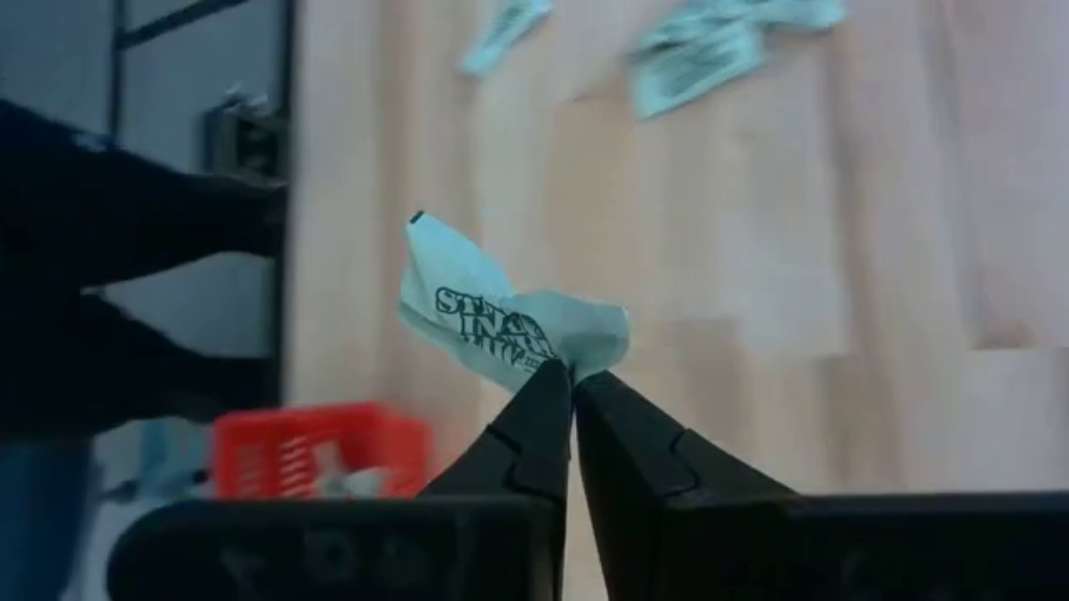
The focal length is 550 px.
Grasp planning: width of the pale green packet at 685,69, in cm? Approximately 2.7 cm.
Looking at this picture, how long is the pale green packet at 685,69, in cm? Approximately 6.5 cm.
Please tell me the depth of the pale green packet at 685,69 as seen from the camera. Report lengths in cm. Approximately 26.7 cm.
